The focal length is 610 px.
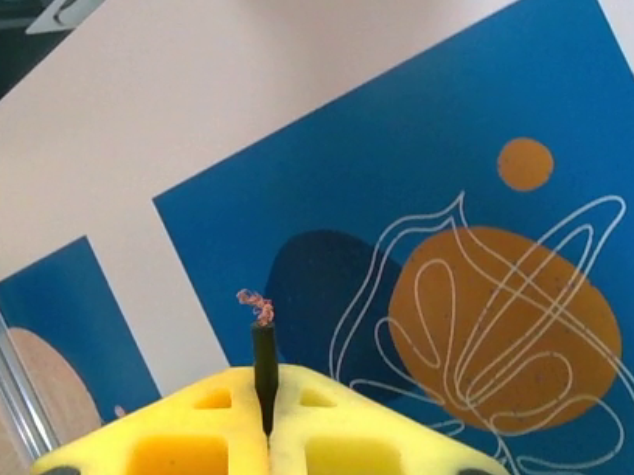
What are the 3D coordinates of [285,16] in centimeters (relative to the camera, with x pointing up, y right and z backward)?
(17.0, -2.4, -45.7)

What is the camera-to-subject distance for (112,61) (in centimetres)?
56.2

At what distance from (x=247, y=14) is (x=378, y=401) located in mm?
339

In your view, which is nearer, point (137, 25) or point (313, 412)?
point (313, 412)

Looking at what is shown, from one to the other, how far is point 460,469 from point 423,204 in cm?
39.4

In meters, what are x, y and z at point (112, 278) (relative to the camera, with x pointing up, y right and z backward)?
(-0.046, -0.227, -0.667)

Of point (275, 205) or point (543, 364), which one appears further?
point (275, 205)

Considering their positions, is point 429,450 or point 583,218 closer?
point 429,450

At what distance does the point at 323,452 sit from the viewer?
0.075 m

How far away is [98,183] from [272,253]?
223 millimetres

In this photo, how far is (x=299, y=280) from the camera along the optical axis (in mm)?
536

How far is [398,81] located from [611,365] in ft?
0.774

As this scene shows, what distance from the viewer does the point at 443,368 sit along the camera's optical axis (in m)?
0.493

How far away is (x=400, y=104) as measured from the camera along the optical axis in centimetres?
43.7

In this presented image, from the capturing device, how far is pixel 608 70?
366 millimetres

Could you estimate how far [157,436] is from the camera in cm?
7.3

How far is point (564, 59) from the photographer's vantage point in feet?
1.232
